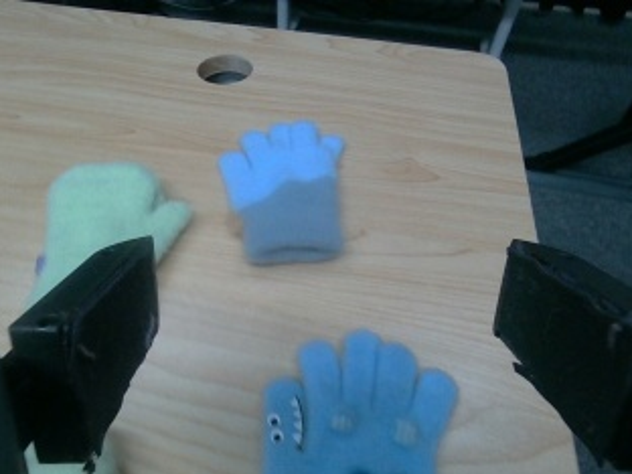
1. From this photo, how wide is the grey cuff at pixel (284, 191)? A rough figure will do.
~56 millimetres
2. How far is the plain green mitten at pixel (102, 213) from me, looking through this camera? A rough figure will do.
~255 millimetres
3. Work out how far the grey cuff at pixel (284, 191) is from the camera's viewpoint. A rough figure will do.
~278 millimetres
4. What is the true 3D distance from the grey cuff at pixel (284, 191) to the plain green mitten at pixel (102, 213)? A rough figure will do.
~110 millimetres
